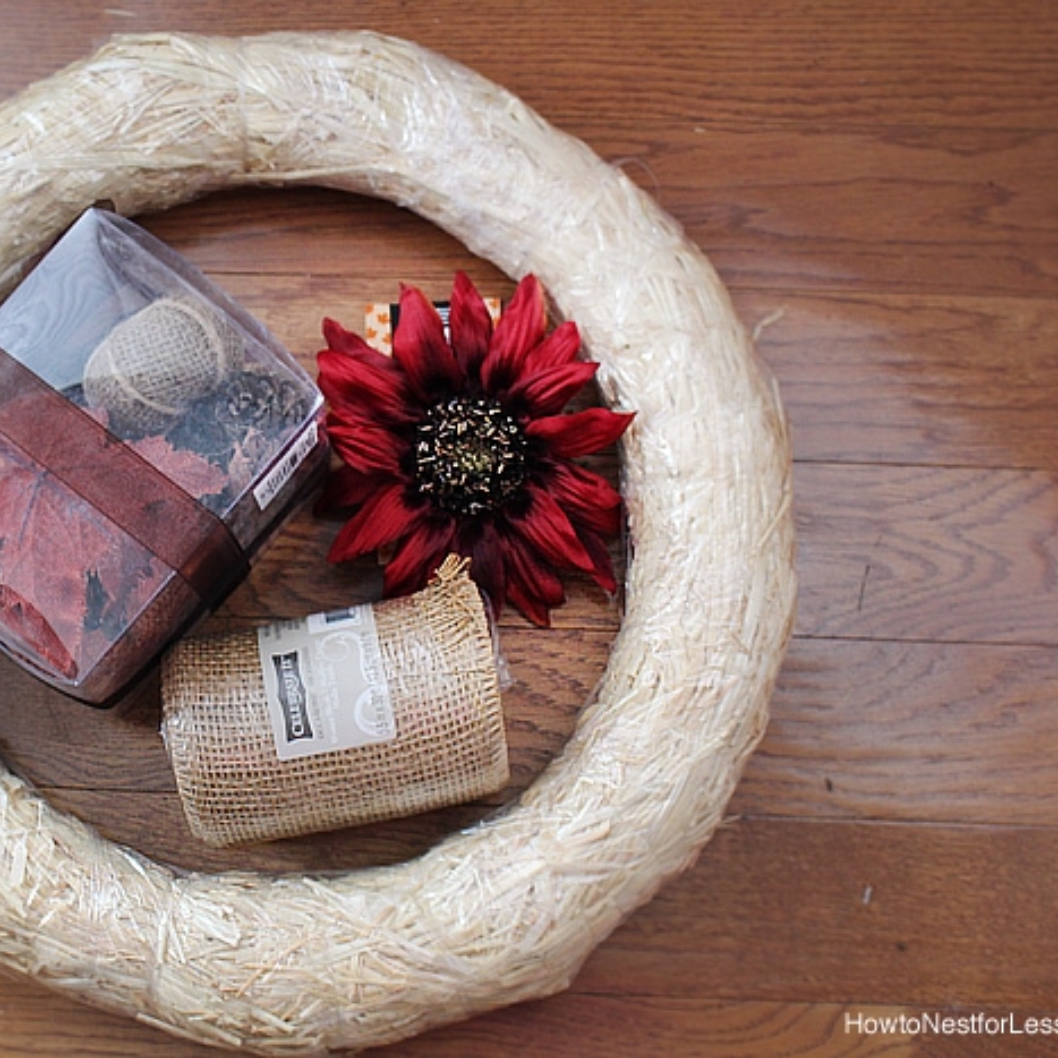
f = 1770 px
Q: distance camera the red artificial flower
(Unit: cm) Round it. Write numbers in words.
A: Seventy-three centimetres
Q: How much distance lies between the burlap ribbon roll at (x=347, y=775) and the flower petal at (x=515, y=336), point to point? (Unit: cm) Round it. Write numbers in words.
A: Nineteen centimetres
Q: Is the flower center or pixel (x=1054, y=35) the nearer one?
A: The flower center
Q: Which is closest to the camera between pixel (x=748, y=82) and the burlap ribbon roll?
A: The burlap ribbon roll
